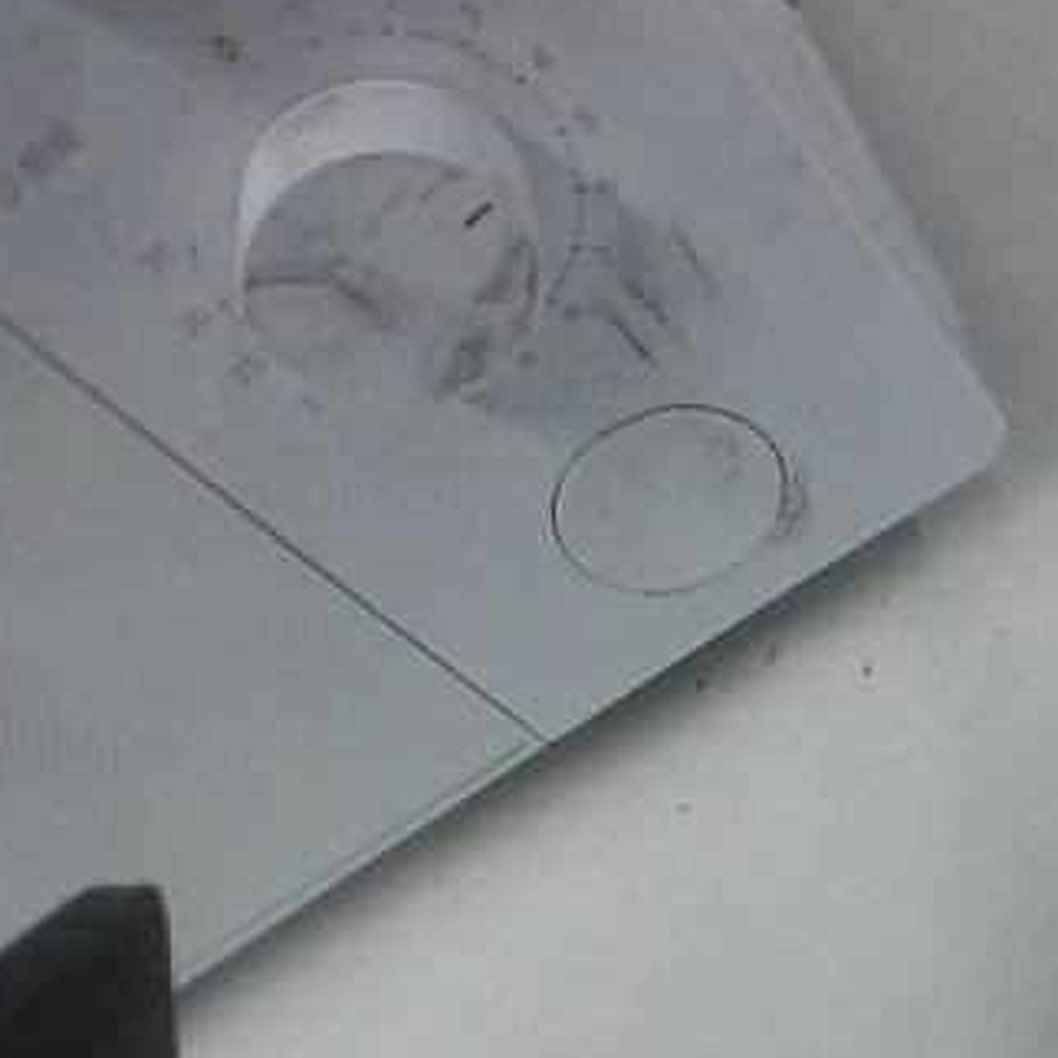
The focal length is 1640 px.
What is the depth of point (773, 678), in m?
0.284
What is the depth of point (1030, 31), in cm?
35.1
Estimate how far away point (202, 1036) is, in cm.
32.5
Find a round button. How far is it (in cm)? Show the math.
Position in the image: (668, 494)
Edge pixels: (566, 552), (778, 447)
Size in the image = √((778 − 566)² + (552 − 447)²) = 237 px
True size ≈ 3.6 cm
Distance = focal length × true size / size in the image = 1640 × 3.6 / 237 = 24.9 cm
